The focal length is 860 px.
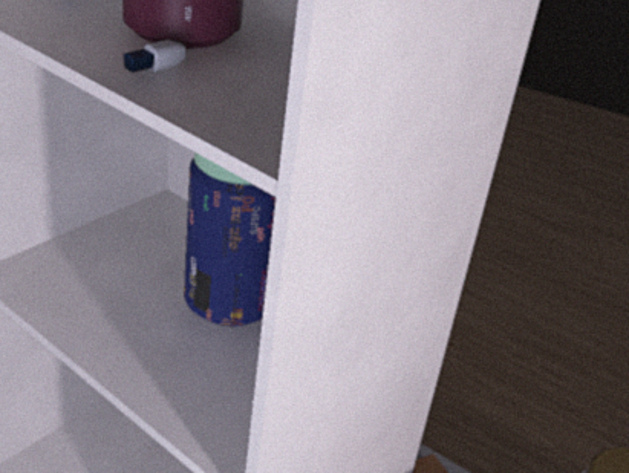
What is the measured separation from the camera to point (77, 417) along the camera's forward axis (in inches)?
27.80

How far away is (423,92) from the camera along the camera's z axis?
0.368 metres

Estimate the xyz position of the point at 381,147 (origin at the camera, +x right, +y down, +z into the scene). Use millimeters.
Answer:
(28, -37, 361)

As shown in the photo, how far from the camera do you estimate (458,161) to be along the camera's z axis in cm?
42.8

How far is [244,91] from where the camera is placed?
1.277ft

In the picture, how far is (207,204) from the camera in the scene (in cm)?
48.8

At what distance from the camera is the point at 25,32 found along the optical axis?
0.417m

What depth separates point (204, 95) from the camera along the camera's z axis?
0.381 meters

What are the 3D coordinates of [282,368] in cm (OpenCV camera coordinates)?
(-1.4, 5.8, 38.0)

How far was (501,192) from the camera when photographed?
279.3 cm

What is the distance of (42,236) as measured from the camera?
0.586 meters
